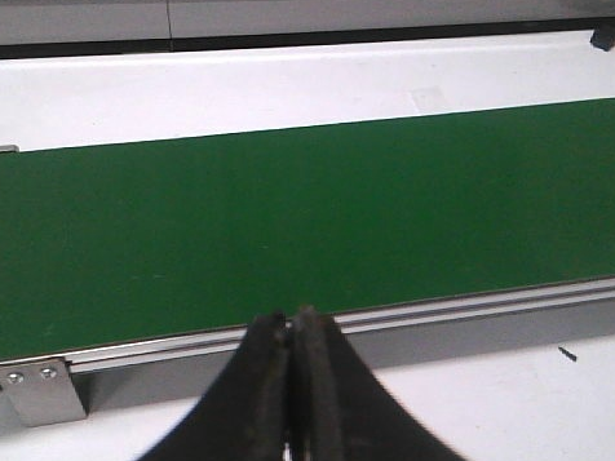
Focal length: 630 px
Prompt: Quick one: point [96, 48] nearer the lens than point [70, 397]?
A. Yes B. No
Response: B

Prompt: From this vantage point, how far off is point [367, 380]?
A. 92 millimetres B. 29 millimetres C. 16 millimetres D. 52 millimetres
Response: A

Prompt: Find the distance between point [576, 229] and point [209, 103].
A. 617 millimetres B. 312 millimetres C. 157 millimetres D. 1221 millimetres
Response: B

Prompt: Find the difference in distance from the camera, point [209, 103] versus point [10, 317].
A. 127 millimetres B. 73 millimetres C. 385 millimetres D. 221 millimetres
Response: D

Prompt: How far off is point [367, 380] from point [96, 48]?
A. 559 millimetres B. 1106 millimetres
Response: A

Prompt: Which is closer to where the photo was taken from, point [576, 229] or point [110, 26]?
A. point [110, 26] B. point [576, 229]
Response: B

